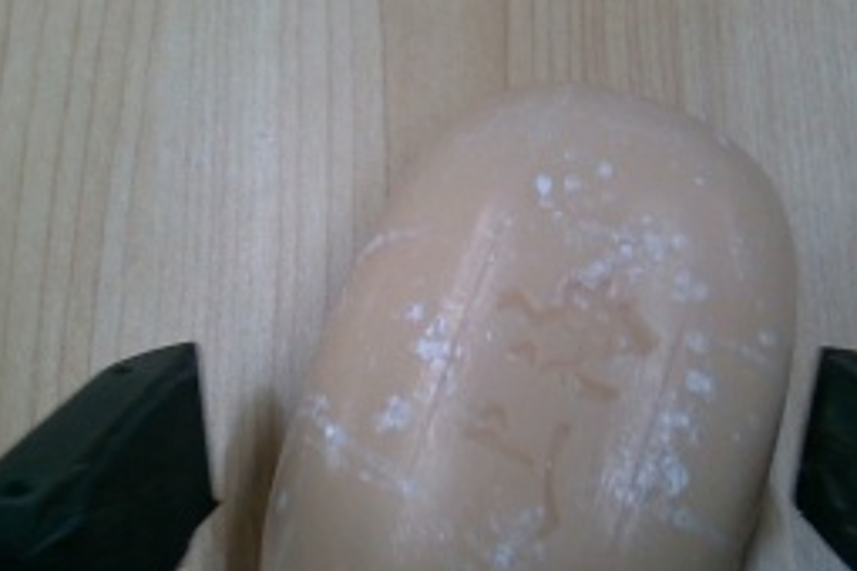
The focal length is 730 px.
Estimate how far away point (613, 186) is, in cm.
8.2
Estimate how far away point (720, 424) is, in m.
0.076
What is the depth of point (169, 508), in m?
0.081
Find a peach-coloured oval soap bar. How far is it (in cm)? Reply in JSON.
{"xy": [525, 455], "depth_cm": 7.5}
